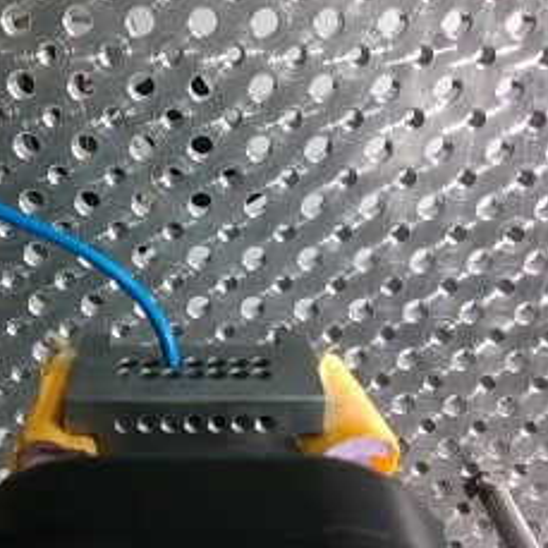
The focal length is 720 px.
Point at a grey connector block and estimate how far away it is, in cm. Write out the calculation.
Pixel: (230, 405)
Edge pixels: (68, 394), (324, 394)
Span in pixels = 324 - 68 = 256 px
True span ≈ 4.1 cm
Distance from the camera = focal length × true span / span in pixels = 720 × 4.1 / 256 = 11.5 cm
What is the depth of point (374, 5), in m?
0.228
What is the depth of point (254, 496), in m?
0.083
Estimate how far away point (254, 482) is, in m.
0.085
